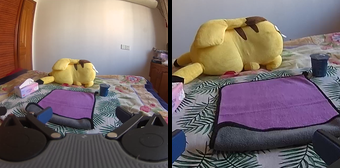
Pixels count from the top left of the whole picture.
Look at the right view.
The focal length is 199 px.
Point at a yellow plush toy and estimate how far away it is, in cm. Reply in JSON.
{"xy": [238, 50], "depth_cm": 75.6}
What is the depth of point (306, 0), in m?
1.654
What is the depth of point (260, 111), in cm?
45.6
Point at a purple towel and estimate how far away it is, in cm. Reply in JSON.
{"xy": [275, 103], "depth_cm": 48.4}
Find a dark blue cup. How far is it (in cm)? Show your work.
Location: (319, 65)
Endpoints: (319, 53), (319, 77)
Apparent span = 77 - 53 = 24 px
Actual span ≈ 7.6 cm
Distance from the camera = focal length * actual span / apparent span = 199 * 7.6 / 24 = 63.0 cm
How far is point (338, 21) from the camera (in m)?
1.753
